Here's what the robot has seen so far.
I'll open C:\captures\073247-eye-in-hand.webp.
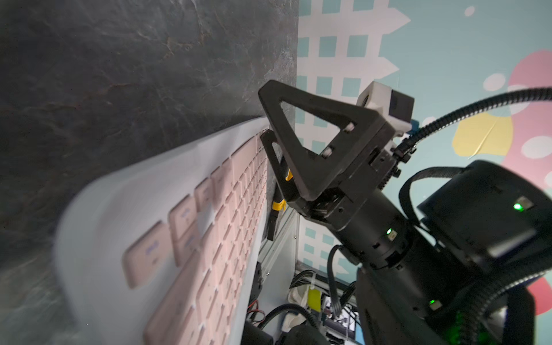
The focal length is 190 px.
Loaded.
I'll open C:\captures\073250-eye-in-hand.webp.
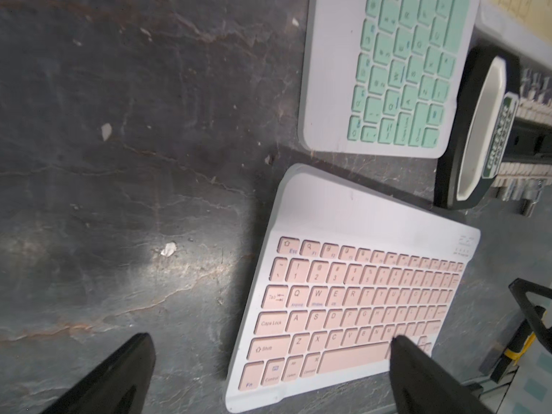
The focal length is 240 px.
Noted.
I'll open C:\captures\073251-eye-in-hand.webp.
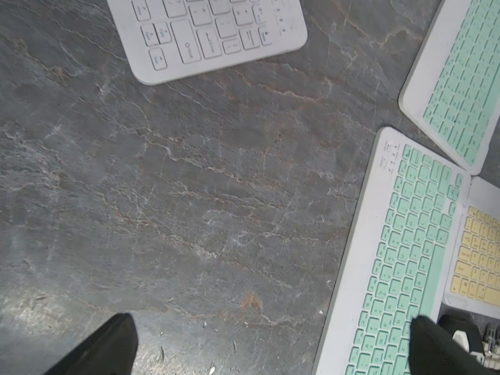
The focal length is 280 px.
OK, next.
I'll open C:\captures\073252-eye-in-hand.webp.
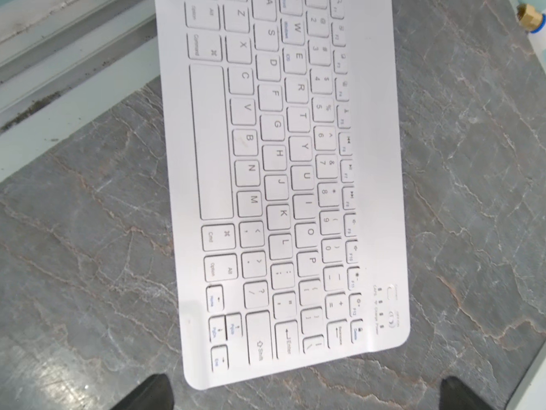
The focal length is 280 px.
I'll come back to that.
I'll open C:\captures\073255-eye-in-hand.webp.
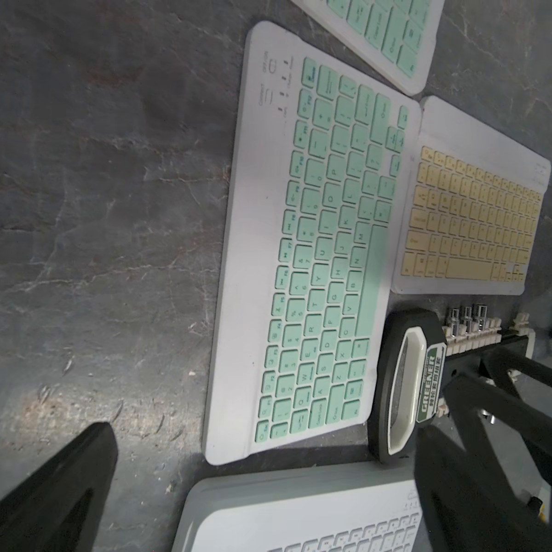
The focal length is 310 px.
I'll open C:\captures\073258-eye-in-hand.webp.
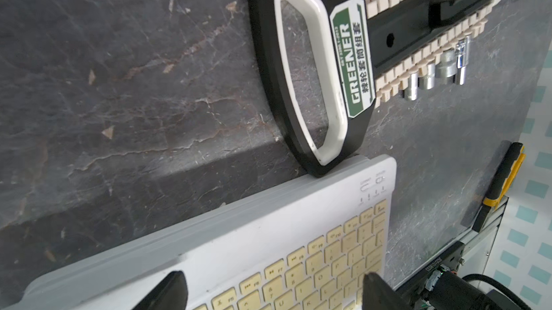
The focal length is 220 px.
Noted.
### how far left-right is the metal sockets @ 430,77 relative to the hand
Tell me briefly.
About 6.0 inches to the right, I think.

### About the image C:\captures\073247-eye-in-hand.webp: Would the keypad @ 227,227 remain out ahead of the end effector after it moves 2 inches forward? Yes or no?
no

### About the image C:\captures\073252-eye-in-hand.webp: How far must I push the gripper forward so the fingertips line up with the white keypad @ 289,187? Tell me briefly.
Roughly 4.1 inches.

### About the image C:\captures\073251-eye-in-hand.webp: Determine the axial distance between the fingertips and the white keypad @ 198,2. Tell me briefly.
Approximately 7.3 inches.

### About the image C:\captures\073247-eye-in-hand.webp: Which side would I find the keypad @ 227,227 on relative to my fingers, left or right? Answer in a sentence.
It's left for the keypad @ 227,227.

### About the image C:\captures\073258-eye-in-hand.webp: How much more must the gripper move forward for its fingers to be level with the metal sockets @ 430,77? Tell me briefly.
Approx. 6.4 inches.

